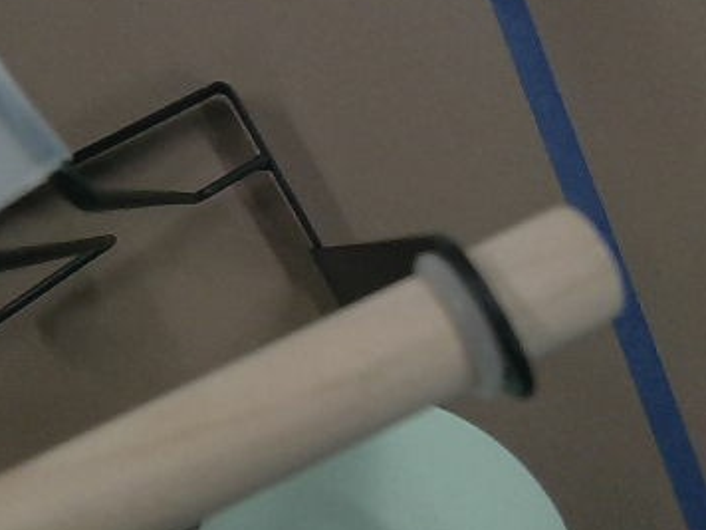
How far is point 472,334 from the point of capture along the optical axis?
3.77 inches

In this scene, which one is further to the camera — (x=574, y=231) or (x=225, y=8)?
(x=225, y=8)

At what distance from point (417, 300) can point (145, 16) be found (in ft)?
0.679

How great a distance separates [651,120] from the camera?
295 millimetres

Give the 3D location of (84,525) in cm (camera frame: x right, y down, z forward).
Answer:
(-2.6, 2.6, 9.1)

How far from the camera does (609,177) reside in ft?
0.962

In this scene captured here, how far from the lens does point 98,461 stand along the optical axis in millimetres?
92

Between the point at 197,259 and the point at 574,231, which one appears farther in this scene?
the point at 197,259

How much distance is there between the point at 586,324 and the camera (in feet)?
0.331

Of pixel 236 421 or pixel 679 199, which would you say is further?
pixel 679 199

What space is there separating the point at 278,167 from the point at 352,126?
27 mm

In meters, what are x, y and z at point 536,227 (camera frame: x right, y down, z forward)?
(0.020, -0.004, 0.102)

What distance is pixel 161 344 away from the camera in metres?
0.272

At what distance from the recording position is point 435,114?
11.29 inches

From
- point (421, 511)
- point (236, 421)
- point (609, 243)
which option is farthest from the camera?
point (609, 243)

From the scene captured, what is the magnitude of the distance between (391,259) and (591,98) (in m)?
0.200

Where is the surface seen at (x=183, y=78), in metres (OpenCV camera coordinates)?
(-0.052, -0.057, 0.276)

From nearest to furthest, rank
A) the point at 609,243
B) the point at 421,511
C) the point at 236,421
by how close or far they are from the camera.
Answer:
the point at 236,421 → the point at 421,511 → the point at 609,243

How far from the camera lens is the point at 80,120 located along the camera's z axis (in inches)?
10.69

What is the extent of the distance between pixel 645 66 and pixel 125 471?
0.248 metres

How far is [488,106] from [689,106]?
0.209 ft

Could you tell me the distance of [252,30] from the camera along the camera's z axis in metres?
0.279

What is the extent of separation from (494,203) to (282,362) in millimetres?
202
